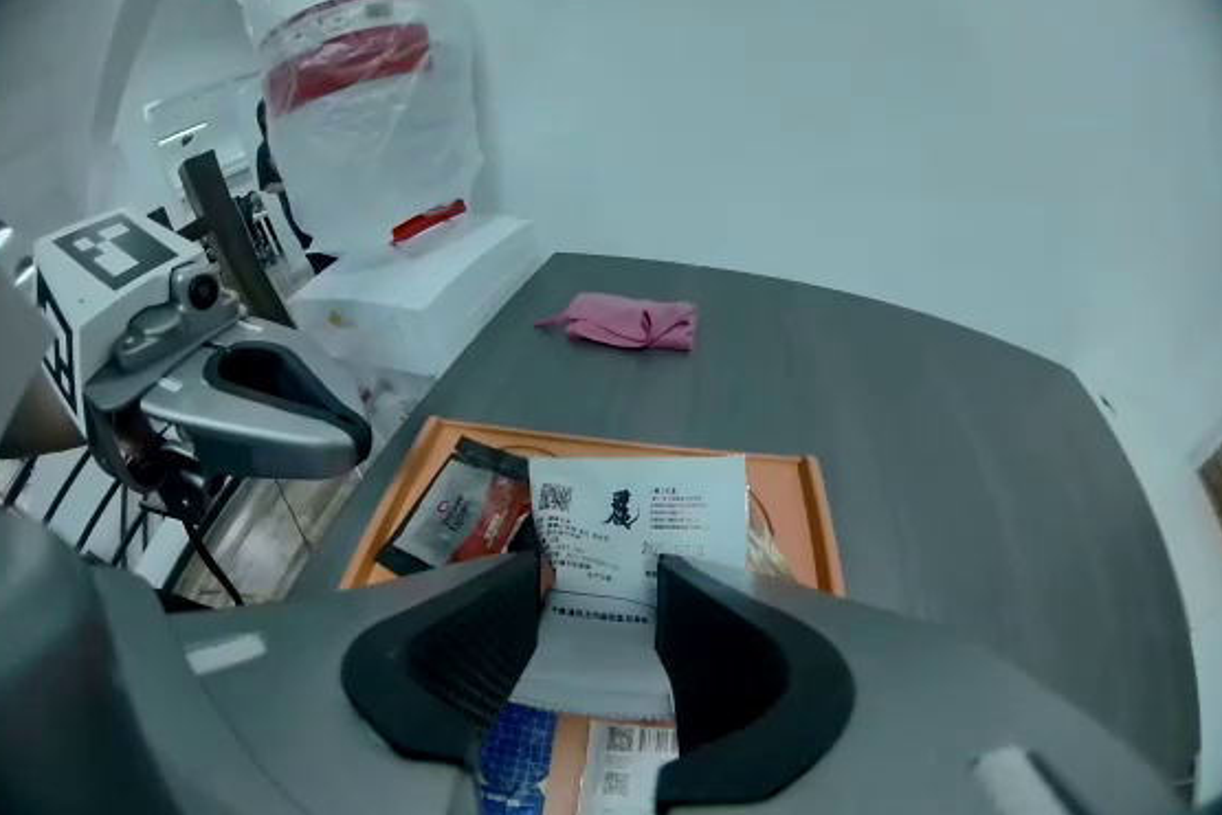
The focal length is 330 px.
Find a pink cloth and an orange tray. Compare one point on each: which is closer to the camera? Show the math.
Pink cloth: pixel (596, 317), depth ≈ 38.1 cm
Orange tray: pixel (787, 484), depth ≈ 17.1 cm
Depths: 17.1 < 38.1
Closer: orange tray
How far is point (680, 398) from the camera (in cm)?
31.9
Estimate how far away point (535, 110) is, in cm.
40.7
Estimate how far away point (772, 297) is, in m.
0.455
